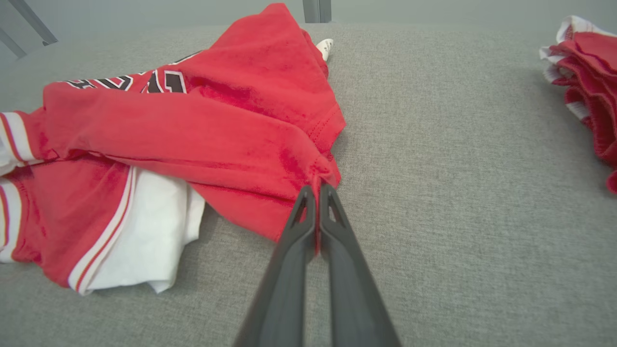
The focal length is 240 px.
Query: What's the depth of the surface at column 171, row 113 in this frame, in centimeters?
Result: The surface at column 171, row 113 sits about 16.2 centimetres away.
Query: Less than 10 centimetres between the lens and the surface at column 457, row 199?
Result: no
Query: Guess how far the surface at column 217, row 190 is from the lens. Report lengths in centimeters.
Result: 14.5 centimetres, roughly.
